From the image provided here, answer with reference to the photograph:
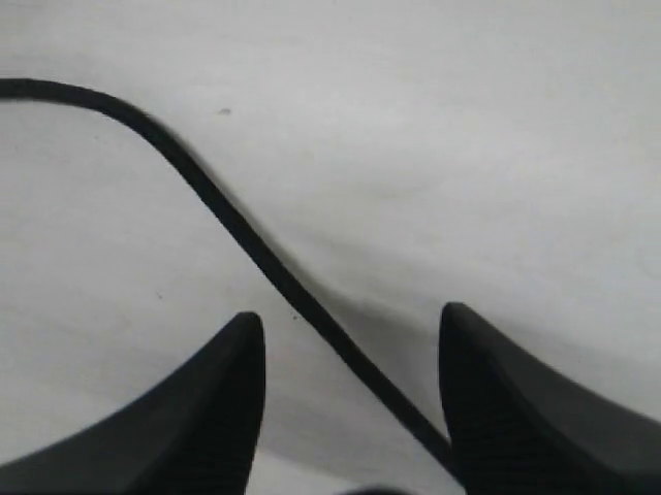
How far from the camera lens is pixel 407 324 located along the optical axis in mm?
171

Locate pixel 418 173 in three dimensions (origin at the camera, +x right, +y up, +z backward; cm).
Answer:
(2.9, 1.8, -16.6)

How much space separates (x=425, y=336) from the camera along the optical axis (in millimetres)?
171

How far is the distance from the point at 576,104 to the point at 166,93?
132 millimetres

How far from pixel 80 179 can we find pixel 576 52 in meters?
0.17

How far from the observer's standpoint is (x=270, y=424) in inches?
6.98

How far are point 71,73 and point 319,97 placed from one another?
0.275 ft

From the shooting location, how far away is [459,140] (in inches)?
6.46

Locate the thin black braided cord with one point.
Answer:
(258, 253)

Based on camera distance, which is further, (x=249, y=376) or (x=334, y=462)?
(x=334, y=462)

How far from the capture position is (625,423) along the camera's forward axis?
0.07 metres

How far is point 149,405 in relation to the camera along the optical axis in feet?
0.25

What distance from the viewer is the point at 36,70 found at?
173mm

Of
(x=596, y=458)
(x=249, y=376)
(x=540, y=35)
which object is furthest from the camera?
(x=540, y=35)

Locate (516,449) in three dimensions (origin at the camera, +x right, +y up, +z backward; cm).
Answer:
(2.7, -3.1, -7.3)

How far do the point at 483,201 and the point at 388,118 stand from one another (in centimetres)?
4.1

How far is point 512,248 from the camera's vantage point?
166 millimetres

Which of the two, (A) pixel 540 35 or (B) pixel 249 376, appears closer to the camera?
(B) pixel 249 376
